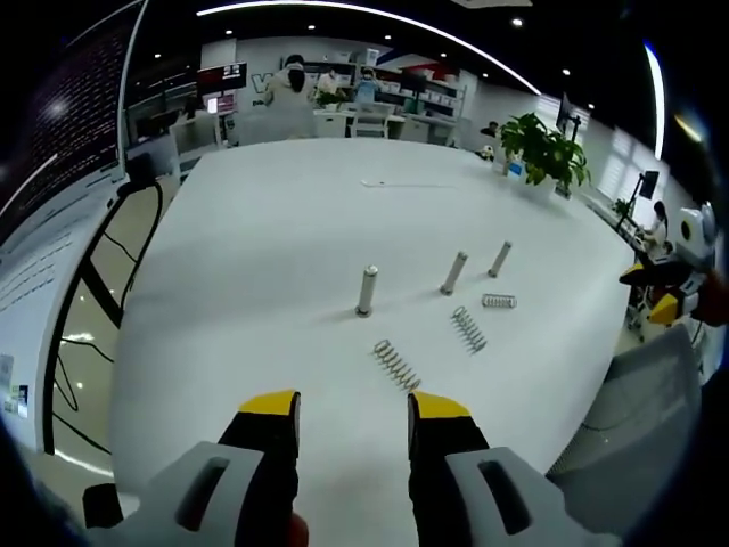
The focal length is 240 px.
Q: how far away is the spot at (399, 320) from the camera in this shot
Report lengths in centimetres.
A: 24.7 cm.
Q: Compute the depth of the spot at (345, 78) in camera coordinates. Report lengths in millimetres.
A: 3750 mm.
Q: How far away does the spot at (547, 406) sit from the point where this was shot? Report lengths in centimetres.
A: 17.5 cm.
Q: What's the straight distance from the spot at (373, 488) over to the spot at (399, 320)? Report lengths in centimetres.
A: 16.5 cm.
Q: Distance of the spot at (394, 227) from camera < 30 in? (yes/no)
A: Yes.
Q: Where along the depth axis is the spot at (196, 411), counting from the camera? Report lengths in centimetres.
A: 14.9 cm.
